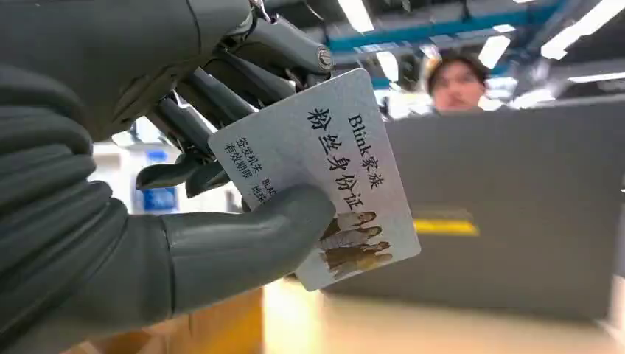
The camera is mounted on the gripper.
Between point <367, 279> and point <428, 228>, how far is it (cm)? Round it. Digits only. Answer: 11
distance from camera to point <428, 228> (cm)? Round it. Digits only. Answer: 39
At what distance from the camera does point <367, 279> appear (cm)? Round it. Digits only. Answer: 44
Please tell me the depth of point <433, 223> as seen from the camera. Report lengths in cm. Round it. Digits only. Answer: 39
